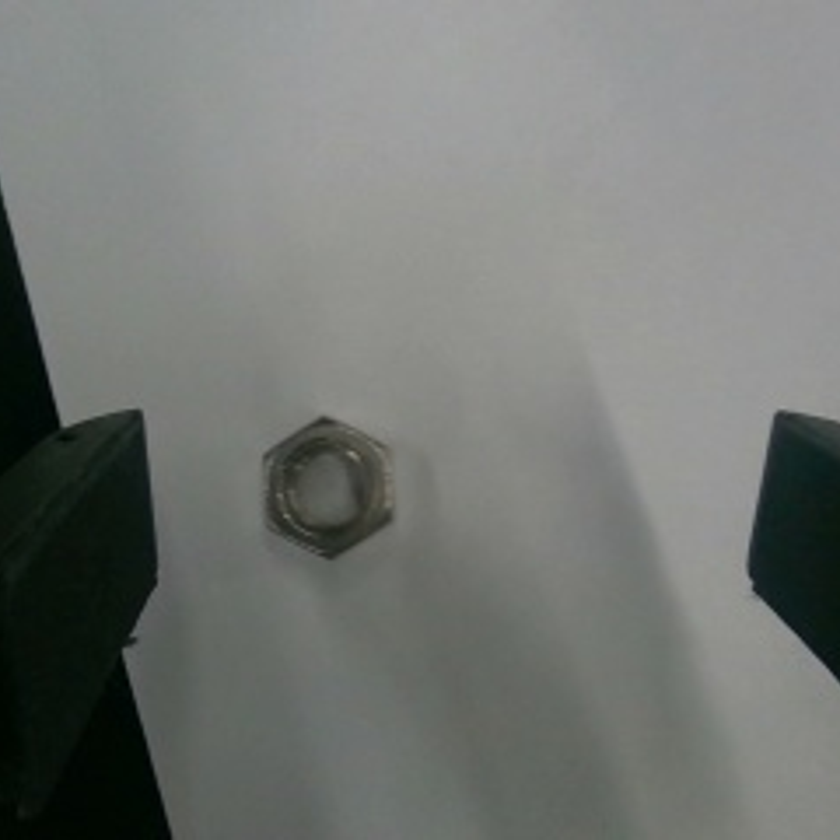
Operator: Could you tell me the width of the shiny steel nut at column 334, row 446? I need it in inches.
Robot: Just about 0.8 in.
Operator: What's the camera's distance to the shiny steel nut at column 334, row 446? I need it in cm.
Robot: Roughly 12.3 cm from the viewpoint.
